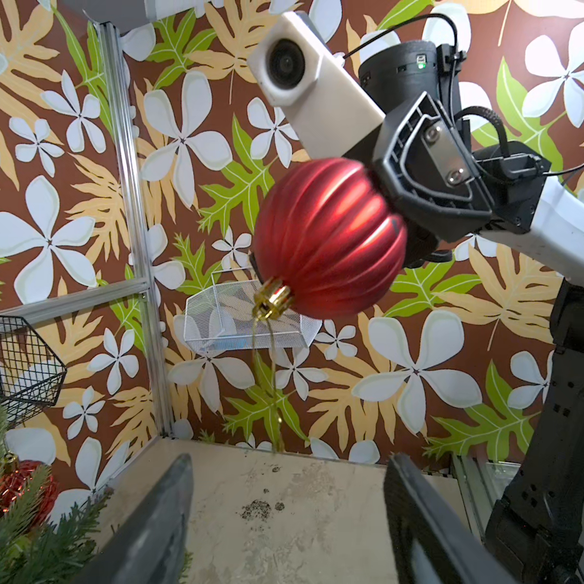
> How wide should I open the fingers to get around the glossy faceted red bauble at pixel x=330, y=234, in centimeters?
I'd say 5.1 cm.
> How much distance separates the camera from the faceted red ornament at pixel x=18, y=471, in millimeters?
Looks like 272 mm.
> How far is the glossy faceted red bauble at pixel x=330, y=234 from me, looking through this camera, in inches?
It's about 4.0 in away.
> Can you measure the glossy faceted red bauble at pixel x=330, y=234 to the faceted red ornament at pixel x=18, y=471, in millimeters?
The distance is about 333 mm.
